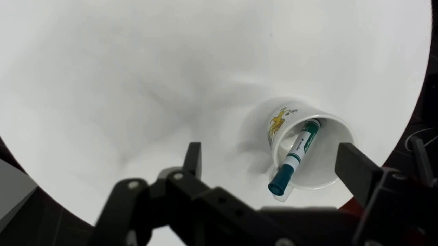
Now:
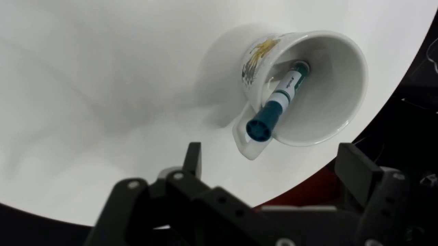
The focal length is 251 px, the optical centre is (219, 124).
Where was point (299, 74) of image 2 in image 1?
[309, 133]
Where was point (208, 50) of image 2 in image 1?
[241, 124]
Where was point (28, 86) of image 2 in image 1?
[134, 169]
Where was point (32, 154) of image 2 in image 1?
hidden
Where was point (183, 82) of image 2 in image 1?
[227, 148]
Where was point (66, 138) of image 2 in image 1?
hidden
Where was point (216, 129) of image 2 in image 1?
[258, 175]
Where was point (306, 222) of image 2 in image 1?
on the gripper
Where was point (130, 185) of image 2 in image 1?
on the gripper
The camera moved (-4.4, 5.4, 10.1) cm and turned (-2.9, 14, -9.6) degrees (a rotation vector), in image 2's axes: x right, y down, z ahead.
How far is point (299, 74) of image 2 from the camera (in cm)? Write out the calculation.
Match in image 1: (309, 133)
Lens distortion: small
Corrected for the turn = (309, 133) rotated by (2.9, -14, 9.6) degrees = (243, 129)
Parallax in x = 243 - 299 = -56 px
Pixels from centre = 243 - 219 = 24 px
Depth = (focal length * move right - pixels from centre * move ahead) / parallax = (251 * (-4.4) - 24 * 10.1) / (-56) = (-1104.4 - 242.4) / (-56) = -1346.8 / (-56) = 24.1 cm
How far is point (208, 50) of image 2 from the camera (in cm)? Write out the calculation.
Match in image 1: (241, 124)
Lens distortion: small
Corrected for the turn = (241, 124) rotated by (2.9, -14, 9.6) degrees = (180, 110)
Parallax in y = 110 - 50 = 60 px
Pixels from centre = 110 - 124 = -14 px
Depth = (focal length * move down - pixels from centre * move ahead) / parallax = (251 * 5.4 - (-14) * 10.1) / 60 = (1355.4 - (-141.4)) / 60 = 1496.8 / 60 = 24.9 cm
